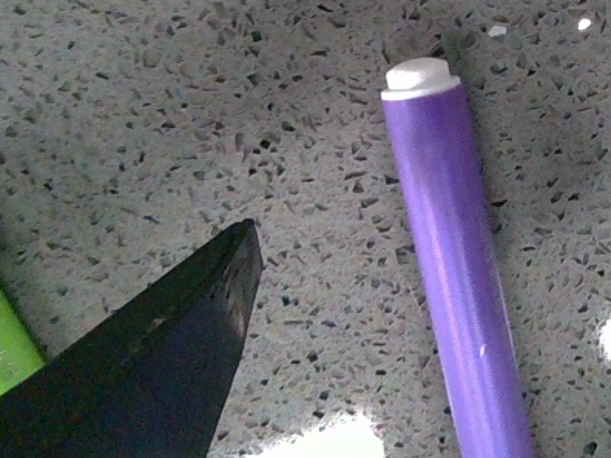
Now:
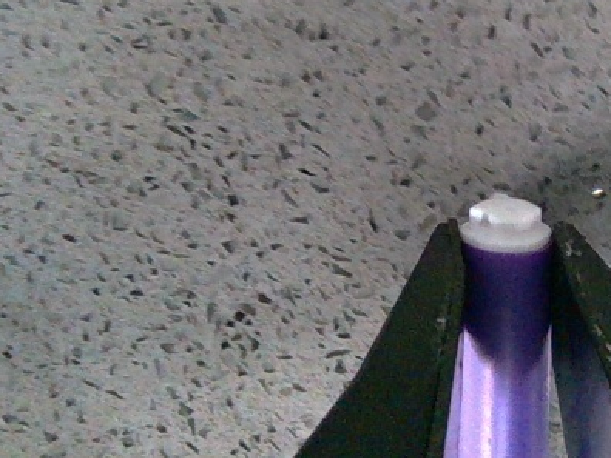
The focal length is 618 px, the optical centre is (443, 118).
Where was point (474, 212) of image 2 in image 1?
moved
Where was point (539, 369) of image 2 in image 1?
on the gripper
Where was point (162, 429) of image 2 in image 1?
hidden
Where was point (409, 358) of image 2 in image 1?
on the gripper
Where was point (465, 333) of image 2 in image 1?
on the gripper
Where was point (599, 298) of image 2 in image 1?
on the gripper
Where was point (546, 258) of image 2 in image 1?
on the gripper
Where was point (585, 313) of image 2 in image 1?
on the gripper
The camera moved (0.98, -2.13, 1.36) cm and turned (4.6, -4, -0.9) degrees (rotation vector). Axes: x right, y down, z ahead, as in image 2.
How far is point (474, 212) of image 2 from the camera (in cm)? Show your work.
Same point in image 1: it moved, so can't triangulate
Estimated depth ≈ 9.9 cm
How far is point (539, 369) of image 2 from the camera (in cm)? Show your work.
Same point in image 1: it moves with the camera, so can't triangulate
Estimated depth ≈ 9.1 cm
